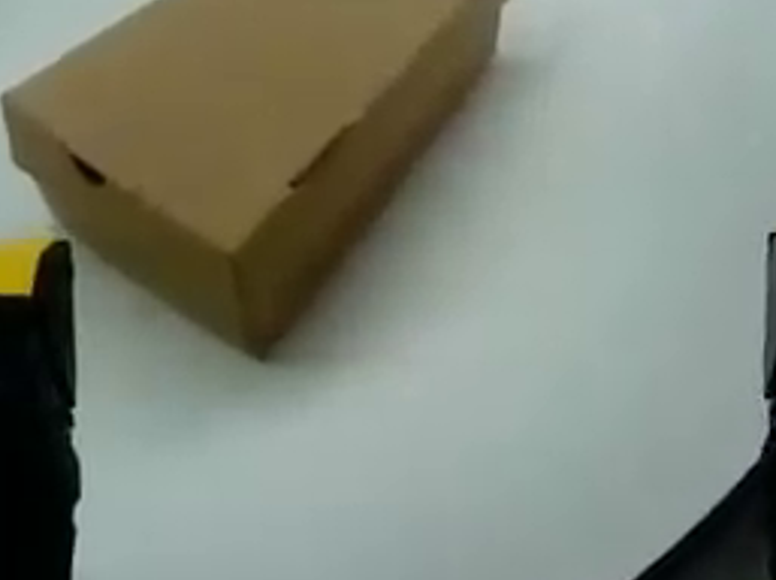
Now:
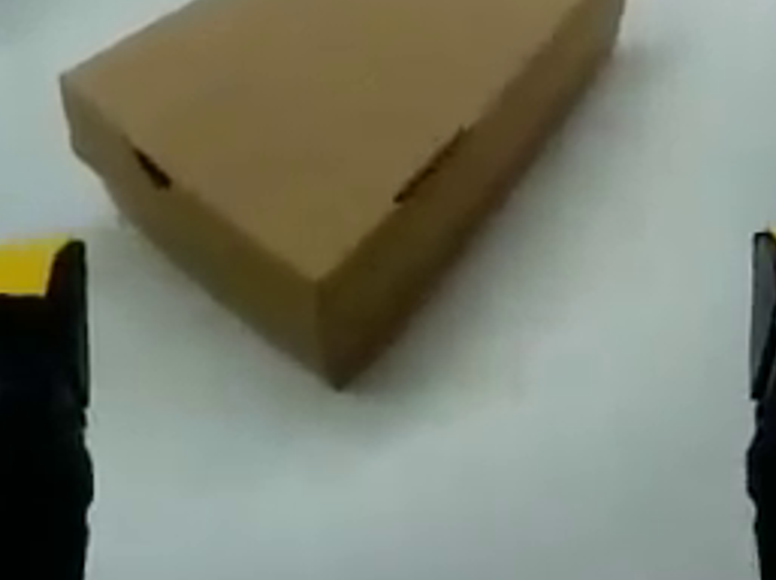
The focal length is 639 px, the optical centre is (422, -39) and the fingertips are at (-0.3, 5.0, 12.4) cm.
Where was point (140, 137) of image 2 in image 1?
[75, 143]
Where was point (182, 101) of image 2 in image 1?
[109, 112]
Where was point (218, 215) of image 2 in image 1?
[146, 203]
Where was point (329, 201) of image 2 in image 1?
[239, 190]
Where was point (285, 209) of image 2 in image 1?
[202, 198]
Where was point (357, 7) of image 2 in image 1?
[255, 28]
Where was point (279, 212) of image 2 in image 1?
[196, 200]
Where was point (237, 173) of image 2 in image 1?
[161, 169]
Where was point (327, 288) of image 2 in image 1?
[240, 261]
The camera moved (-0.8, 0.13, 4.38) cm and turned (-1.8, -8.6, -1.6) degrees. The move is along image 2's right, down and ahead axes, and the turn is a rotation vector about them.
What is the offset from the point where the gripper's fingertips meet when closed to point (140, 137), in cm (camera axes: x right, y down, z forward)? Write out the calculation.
Same point in image 1: (75, 143)
Lens distortion: too large to triangulate
Depth ≈ 21.3 cm
Right of the camera ≈ -10.4 cm
Down from the camera ≈ 6.5 cm
Offset = (right, down, depth) - fingertips = (-10.4, 6.5, 21.3) - (-0.3, 5.0, 12.4) = (-10.1, 1.5, 8.9) cm
Is that point where the fingertips would close? no
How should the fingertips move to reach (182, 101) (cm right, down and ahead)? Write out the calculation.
Same point in image 1: (109, 112)
Lens distortion: too large to triangulate
Depth ≈ 23.2 cm
Right of the camera ≈ -9.3 cm
Down from the camera ≈ 5.4 cm
Offset = (right, down, depth) - fingertips = (-9.3, 5.4, 23.2) - (-0.3, 5.0, 12.4) = (-9.0, 0.4, 10.8) cm
Is that point where the fingertips would close? no
